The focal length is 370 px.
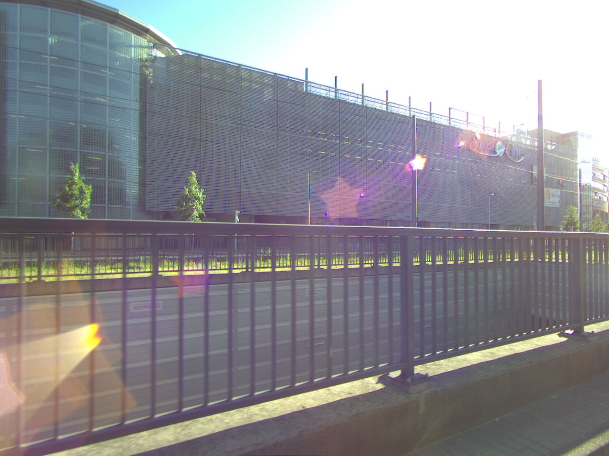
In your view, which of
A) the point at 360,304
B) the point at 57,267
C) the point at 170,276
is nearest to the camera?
the point at 170,276

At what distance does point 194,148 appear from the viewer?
4515 centimetres

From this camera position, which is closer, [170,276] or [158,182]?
[170,276]

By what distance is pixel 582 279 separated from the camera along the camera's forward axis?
4093 mm

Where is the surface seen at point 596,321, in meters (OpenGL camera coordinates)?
(3.35, -1.03, -4.47)

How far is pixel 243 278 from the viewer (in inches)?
402

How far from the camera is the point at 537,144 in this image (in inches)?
787

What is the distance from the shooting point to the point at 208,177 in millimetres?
45936

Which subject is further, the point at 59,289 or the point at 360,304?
the point at 360,304

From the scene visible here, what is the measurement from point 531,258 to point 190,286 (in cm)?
788

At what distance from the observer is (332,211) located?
56247 mm

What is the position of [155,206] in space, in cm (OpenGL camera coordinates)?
(-1728, 236, -4244)

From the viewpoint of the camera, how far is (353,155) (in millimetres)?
58674

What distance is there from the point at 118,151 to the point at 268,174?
19.3 meters

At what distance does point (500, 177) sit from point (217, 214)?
60.2 metres

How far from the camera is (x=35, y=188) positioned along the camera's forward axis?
35800mm

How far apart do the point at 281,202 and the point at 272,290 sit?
42642mm

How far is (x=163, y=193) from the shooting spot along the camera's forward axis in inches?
1810

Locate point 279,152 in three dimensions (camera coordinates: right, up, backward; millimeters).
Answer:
(-3427, 9959, -51571)

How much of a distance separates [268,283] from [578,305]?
7738mm

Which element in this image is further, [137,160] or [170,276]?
[137,160]

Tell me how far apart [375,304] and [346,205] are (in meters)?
45.7

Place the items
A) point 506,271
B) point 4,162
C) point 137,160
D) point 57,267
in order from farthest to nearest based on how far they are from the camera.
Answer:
point 137,160, point 4,162, point 57,267, point 506,271
